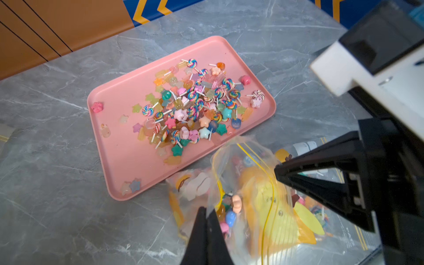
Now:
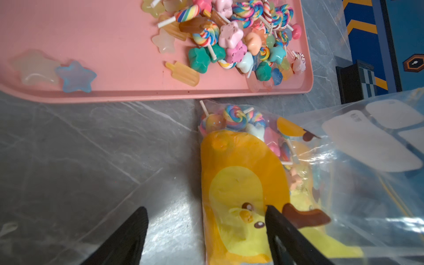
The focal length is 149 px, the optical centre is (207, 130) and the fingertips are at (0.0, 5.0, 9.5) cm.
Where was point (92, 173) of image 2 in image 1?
[147, 220]
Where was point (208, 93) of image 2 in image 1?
[188, 162]
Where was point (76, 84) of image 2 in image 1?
[135, 187]
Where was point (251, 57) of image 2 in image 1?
[206, 129]
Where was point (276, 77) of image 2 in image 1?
[234, 125]
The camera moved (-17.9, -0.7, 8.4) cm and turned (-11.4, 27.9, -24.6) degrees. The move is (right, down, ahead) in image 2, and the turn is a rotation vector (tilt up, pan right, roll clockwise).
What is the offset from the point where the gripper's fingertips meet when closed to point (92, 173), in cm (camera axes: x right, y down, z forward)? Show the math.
Same point in image 1: (147, 220)
Lens distortion: small
Corrected for the turn = (147, 220) rotated by (11.4, -27.9, 24.6) degrees = (0, 153)
Shift in x = 0 − 92 = -92 px
Pixels from centre = 0 − 207 = -207 px
Depth = (focal length × move right − pixels from centre × move ahead) / shift = (149 × (-17.9) − (-207) × 8.4) / (-92) = (-2667.1 − (-1738.8)) / (-92) = -928.3 / (-92) = 10.1 cm
Right of the camera = (x − centre x) × depth / focal length = (92 − 207) × 10.1 / 149 = -7.8 cm
Down from the camera = (y − centre y) × depth / focal length = (173 − 130) × 10.1 / 149 = 2.9 cm
Offset = (right, down, depth) − fingertips = (-7.8, 2.9, 10.1) − (0.0, 5.0, 9.5) = (-7.8, -2.1, 0.6) cm
Is that point where the fingertips would close? no
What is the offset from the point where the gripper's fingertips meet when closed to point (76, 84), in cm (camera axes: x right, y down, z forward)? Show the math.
Same point in image 1: (135, 187)
Lens distortion: small
Corrected for the turn = (135, 187) rotated by (11.4, -27.9, 24.6) degrees = (-10, 105)
Shift in x = -10 − 76 = -86 px
Pixels from centre = -10 − 207 = -217 px
Depth = (focal length × move right − pixels from centre × move ahead) / shift = (149 × (-17.9) − (-217) × 8.4) / (-86) = (-2667.1 − (-1822.8)) / (-86) = -844.3 / (-86) = 9.8 cm
Right of the camera ≈ -8.6 cm
Down from the camera ≈ -2.8 cm
Offset = (right, down, depth) − fingertips = (-8.6, -2.8, 9.8) − (0.0, 5.0, 9.5) = (-8.6, -7.8, 0.3) cm
Is that point where the fingertips would close? no
